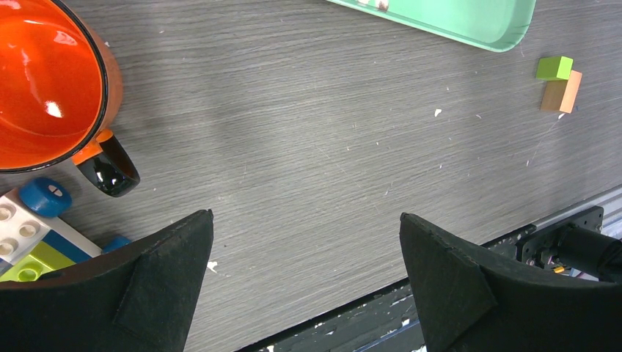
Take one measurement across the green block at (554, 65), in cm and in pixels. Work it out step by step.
Real span ≈ 2.8 cm
Opposite edges: (554, 56), (554, 80)
Span in pixels = 80 − 56 = 24 px
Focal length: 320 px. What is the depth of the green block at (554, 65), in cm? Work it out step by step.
Depth = focal length × real span / span in pixels = 320 × 2.8 / 24 = 37.3 cm
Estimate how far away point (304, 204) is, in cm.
30.6
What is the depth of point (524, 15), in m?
0.345
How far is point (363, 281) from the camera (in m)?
0.358
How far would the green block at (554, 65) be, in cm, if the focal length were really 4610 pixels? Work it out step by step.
Depth = focal length × real span / span in pixels = 4610 × 2.8 / 24 = 537.8 cm
